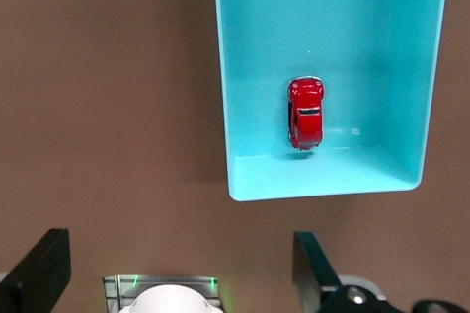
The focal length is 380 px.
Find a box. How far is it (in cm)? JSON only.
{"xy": [336, 1], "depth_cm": 49.4}
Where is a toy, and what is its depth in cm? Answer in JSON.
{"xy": [306, 111], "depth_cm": 50.4}
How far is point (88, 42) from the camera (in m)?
0.517
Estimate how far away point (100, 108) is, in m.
0.546
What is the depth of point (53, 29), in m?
0.510
